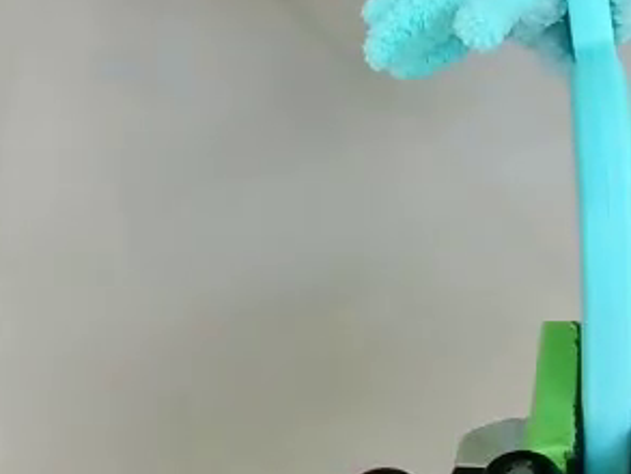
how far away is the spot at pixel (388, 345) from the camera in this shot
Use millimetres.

I'd say 379 millimetres.

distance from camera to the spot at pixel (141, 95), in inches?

Roughly 13.2 inches from the viewpoint.

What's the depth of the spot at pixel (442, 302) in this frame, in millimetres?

About 387 millimetres from the camera.

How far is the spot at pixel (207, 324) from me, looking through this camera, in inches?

Estimated at 13.8 inches.

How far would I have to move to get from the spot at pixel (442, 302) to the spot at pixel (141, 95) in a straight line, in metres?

About 0.179 metres apart.

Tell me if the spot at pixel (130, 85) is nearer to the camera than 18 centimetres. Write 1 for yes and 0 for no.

0

